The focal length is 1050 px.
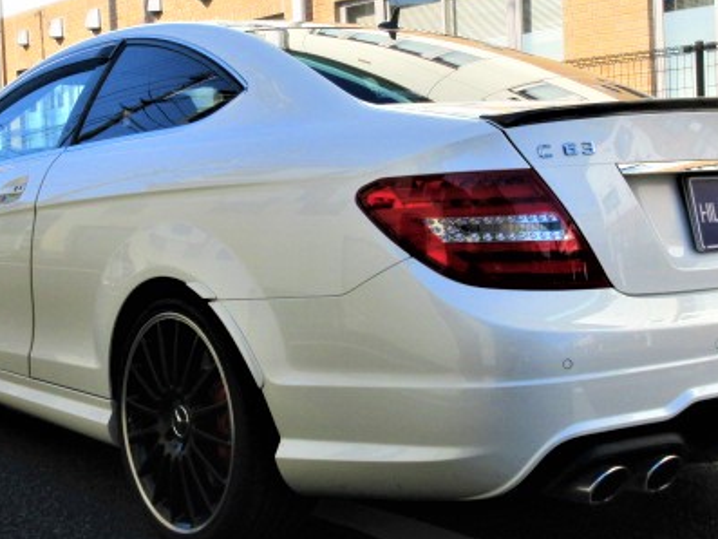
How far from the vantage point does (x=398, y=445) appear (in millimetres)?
2610

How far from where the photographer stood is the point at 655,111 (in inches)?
108

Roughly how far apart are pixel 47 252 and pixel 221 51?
97 cm

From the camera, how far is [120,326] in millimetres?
3378

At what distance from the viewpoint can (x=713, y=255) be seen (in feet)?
8.95

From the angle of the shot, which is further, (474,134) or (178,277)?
(178,277)

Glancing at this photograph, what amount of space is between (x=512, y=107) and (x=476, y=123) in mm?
217

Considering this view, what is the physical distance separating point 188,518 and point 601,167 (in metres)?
1.62

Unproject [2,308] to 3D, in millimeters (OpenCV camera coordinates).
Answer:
(-1369, 149, 3996)

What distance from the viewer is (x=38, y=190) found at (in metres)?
3.74

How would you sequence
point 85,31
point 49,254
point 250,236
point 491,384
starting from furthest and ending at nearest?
point 85,31 > point 49,254 > point 250,236 > point 491,384

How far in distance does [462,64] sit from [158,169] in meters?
1.05

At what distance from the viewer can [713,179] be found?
9.12 ft

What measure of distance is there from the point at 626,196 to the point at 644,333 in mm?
341

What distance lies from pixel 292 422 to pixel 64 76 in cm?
200

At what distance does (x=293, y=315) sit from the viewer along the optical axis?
2736 mm

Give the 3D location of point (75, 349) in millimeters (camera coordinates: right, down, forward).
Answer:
(-977, 276, 3592)

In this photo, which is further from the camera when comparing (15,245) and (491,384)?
(15,245)

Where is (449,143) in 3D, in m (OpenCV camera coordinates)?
(0.22, -0.31, 2.55)

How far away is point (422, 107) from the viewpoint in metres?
2.79

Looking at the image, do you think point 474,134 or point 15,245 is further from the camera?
point 15,245

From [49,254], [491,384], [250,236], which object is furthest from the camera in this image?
[49,254]

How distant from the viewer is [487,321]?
243 centimetres
